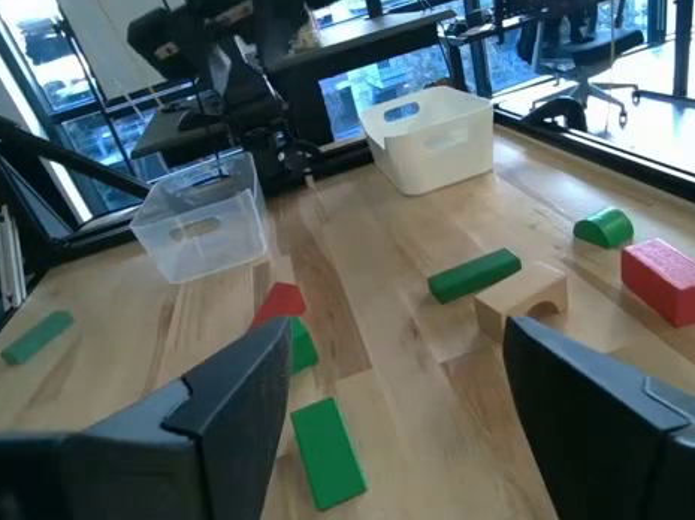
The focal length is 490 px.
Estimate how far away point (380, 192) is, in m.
0.649
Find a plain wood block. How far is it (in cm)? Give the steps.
Pixel: (535, 287)
Opposite edges: (478, 321), (566, 278)
Span in the image = sqrt((566 - 478)**2 + (321 - 278)**2) = 98 px
Physical span ~ 6.8 cm
Distance from the camera = focal length * physical span / span in the image = 490 * 6.8 / 98 = 34.0 cm
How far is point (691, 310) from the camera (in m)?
0.306
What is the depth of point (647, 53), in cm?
344.8
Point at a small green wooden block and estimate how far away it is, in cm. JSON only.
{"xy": [54, 325], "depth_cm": 53.9}
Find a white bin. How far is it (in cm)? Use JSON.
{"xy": [429, 129], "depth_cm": 56.4}
